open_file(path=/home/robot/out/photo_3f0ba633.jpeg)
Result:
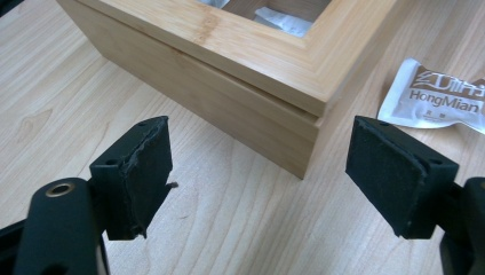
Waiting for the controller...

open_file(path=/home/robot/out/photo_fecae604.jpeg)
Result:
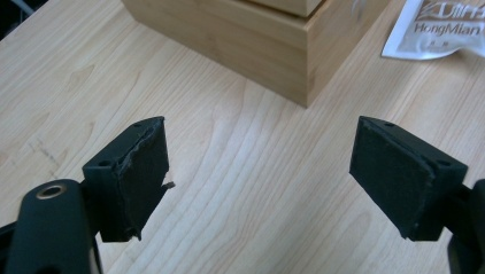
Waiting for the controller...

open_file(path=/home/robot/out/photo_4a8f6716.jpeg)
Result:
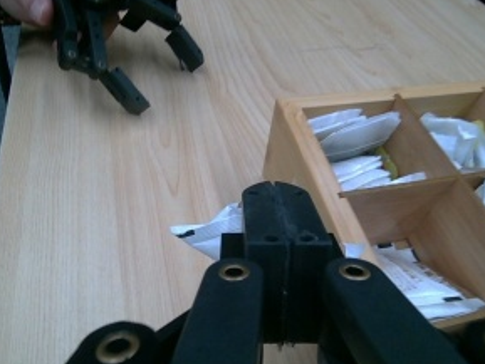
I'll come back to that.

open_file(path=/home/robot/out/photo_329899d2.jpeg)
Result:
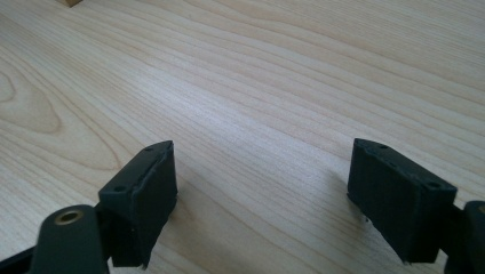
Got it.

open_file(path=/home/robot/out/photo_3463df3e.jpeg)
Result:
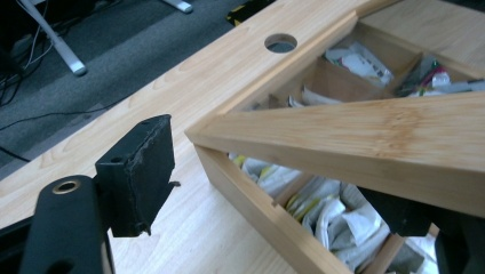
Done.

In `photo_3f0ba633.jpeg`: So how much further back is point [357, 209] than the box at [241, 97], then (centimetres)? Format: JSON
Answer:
{"estimate_cm": 2.9}
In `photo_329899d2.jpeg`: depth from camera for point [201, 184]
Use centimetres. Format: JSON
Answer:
{"estimate_cm": 10.6}
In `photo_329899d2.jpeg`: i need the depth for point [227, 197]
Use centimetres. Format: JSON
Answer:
{"estimate_cm": 10.3}
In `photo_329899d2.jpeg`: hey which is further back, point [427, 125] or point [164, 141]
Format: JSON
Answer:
{"estimate": "point [427, 125]"}
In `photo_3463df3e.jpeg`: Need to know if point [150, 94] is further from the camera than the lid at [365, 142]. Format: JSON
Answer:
{"estimate": true}
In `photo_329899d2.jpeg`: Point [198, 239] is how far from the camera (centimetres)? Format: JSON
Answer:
{"estimate_cm": 9.5}
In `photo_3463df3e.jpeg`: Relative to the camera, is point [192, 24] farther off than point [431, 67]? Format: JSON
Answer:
{"estimate": true}
